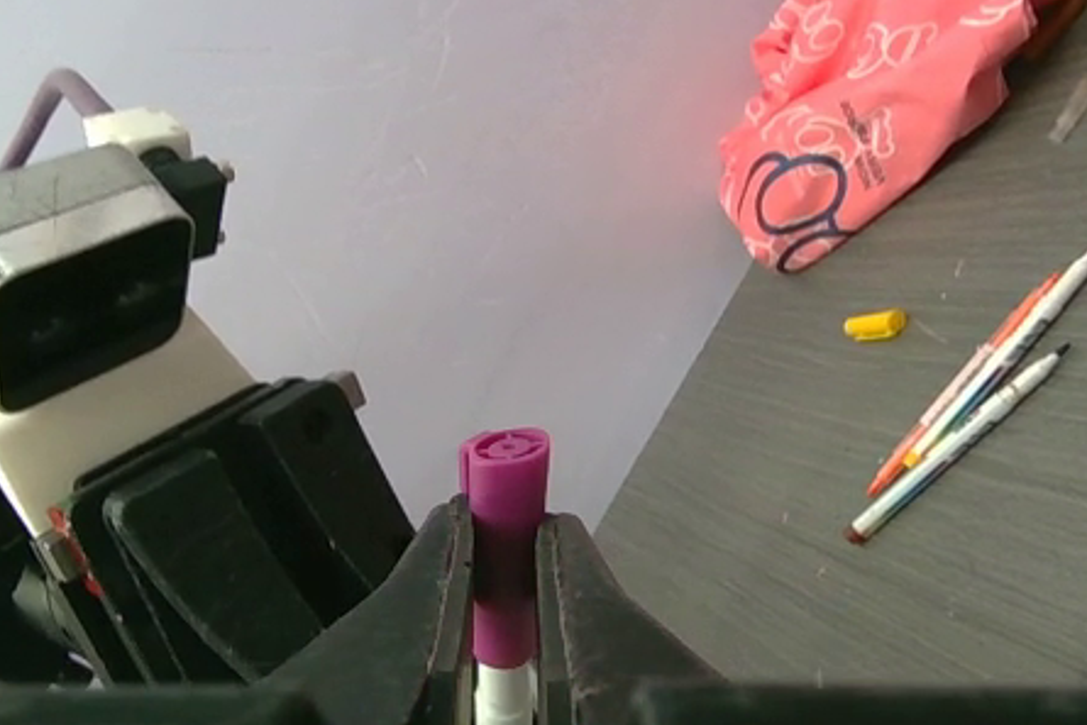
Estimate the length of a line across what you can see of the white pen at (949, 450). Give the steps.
Actual size ≈ 13.4 cm
Endpoints: (850, 539), (1069, 344)
Size in pixels = √((1069 − 850)² + (539 − 344)²) = 293 px
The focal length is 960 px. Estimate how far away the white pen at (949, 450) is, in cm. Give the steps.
Depth = focal length × actual size / size in pixels = 960 × 13.4 / 293 = 43.9 cm
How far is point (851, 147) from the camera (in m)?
0.605
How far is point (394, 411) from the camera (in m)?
0.766
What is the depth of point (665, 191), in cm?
79.6
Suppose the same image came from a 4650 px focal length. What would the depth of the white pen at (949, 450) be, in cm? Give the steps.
Depth = focal length × actual size / size in pixels = 4650 × 13.4 / 293 = 212.7 cm
